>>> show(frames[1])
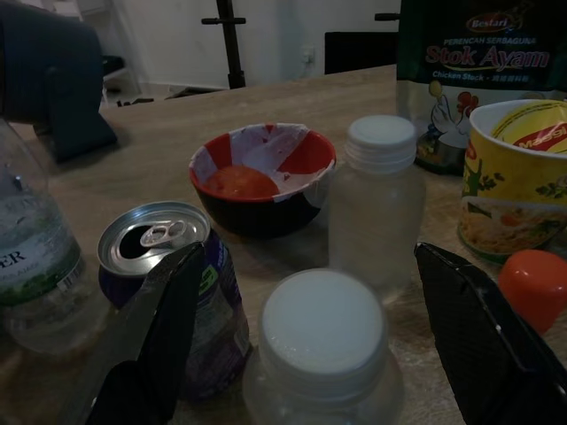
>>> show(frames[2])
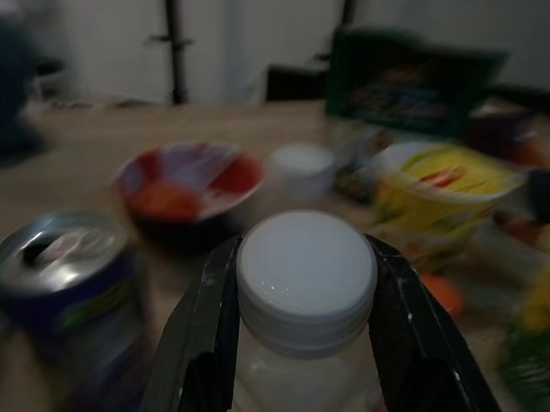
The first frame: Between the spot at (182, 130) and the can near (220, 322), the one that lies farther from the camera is the spot at (182, 130).
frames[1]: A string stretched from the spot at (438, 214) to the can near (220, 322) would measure 236 mm.
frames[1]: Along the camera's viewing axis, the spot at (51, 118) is 419 mm out.
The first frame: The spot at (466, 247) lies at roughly 291 mm from the camera.
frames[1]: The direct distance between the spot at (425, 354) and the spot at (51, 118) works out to 462 mm.
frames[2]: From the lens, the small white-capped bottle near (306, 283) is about 80 mm away.
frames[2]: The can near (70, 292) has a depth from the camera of 142 mm.
